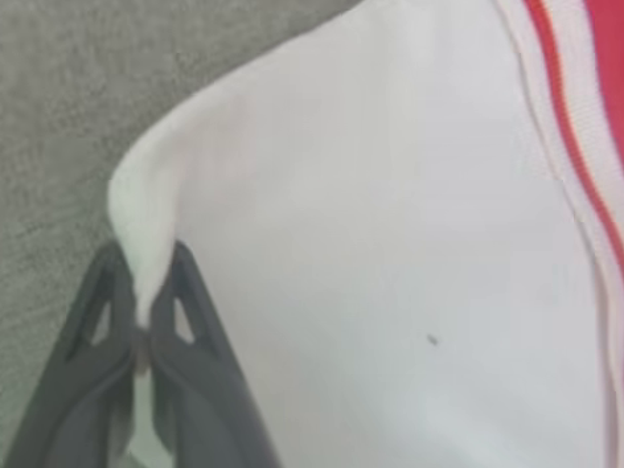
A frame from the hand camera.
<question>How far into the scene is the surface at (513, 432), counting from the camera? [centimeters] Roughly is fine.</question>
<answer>15 cm</answer>
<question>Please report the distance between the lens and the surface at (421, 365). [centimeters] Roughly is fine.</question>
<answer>15 cm</answer>
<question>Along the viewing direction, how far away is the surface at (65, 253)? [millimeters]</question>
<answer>130 mm</answer>
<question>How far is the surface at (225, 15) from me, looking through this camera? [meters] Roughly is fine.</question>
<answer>0.14 m</answer>
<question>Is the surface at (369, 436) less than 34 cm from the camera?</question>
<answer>Yes</answer>
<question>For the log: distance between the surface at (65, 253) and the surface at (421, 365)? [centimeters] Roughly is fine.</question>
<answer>8 cm</answer>
